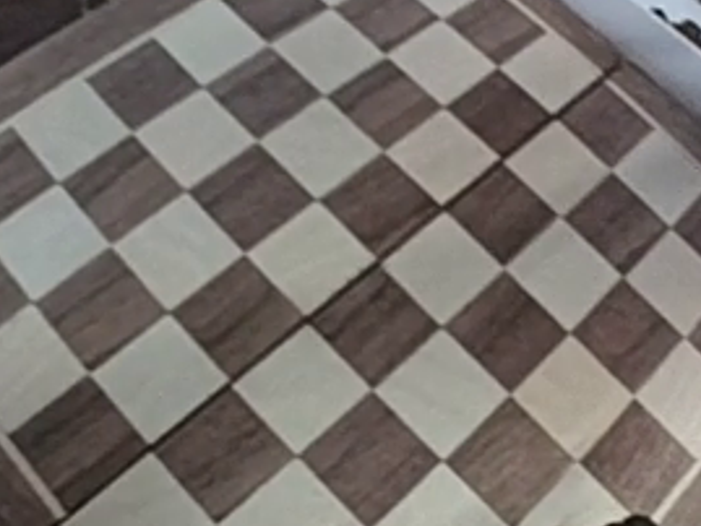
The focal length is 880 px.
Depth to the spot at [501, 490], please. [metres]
0.252 metres.

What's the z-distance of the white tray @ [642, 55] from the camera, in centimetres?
34.1 centimetres.

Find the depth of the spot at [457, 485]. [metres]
0.251 metres.

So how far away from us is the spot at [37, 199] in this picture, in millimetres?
273 millimetres.

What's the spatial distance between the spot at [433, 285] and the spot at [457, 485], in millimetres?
65 millimetres.

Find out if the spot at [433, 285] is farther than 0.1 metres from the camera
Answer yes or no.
Yes.

